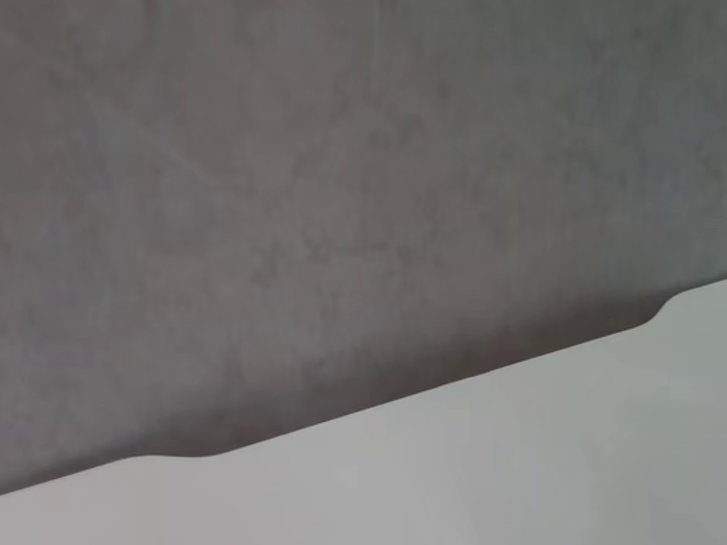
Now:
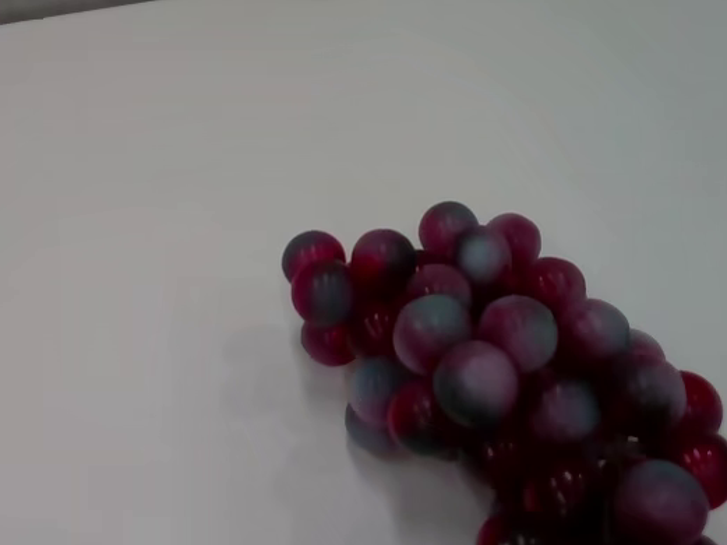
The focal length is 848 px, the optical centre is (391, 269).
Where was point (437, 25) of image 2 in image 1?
[309, 477]
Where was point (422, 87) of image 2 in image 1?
out of view
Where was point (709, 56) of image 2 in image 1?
[532, 491]
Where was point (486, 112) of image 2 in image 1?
out of view
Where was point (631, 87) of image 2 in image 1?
[471, 531]
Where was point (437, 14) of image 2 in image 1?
[309, 465]
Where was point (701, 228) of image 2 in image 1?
out of view
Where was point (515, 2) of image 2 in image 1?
[374, 445]
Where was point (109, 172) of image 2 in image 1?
out of view
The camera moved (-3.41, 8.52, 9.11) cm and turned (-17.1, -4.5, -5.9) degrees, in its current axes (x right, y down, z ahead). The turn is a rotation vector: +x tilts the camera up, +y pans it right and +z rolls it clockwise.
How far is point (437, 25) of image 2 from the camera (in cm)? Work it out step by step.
In image 1: (309, 477)
Lens distortion: small
With the camera's turn undone = (309, 477) rotated by (17.1, 4.5, 5.9) degrees = (370, 214)
Shift in y = 214 - 25 = 189 px
Pixels from centre = 214 - 269 = -55 px
Depth = (focal length × move down - pixels from centre × move ahead) / shift = (848 × 8.52 - (-55) × 9.11) / 189 = (7224.96 - (-501.05)) / 189 = 7726.01 / 189 = 40.9 cm
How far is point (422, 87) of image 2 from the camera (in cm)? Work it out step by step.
In image 1: out of view, so can't triangulate
Estimated depth ≈ 38.2 cm
